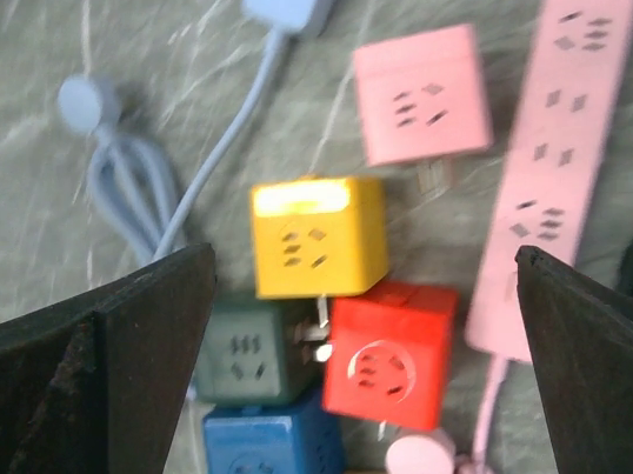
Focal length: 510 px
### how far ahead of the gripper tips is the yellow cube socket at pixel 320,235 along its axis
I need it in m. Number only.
0.07

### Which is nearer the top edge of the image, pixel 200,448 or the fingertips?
the fingertips

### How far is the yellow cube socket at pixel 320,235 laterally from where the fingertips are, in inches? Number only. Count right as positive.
-1

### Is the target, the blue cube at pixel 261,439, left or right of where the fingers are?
left

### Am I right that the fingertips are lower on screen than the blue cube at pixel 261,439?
no

